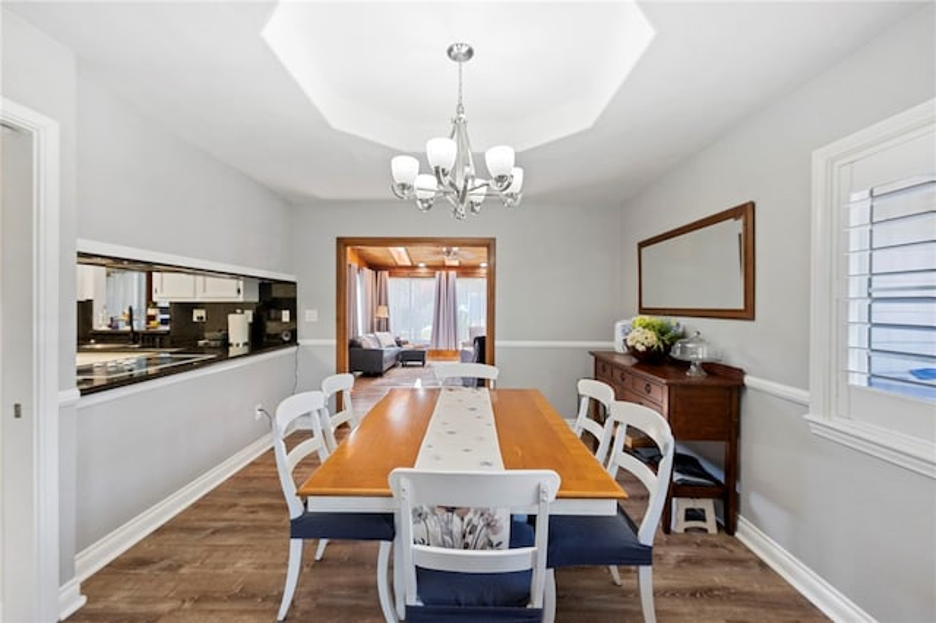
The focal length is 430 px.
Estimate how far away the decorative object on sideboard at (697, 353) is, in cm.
262.7
